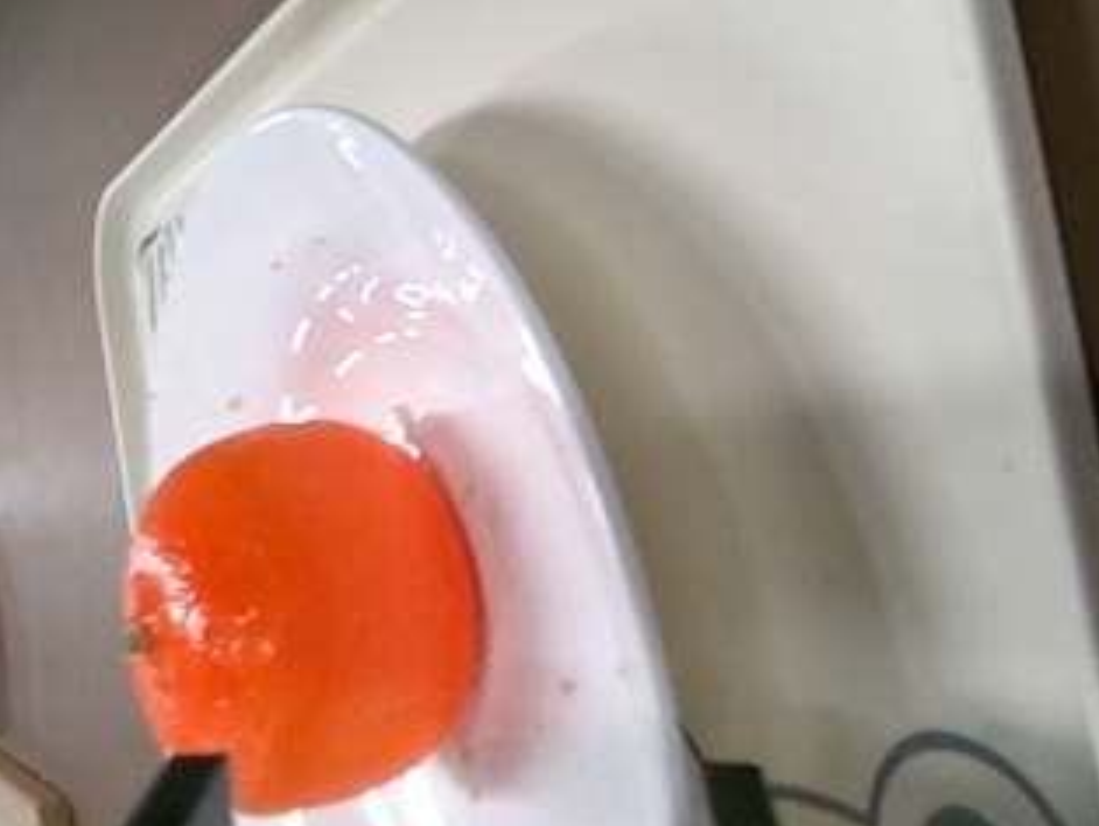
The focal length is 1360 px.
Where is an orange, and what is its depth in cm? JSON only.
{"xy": [306, 593], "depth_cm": 23.4}
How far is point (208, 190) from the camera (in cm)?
28.0
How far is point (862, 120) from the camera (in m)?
0.172
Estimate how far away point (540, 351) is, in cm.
18.1
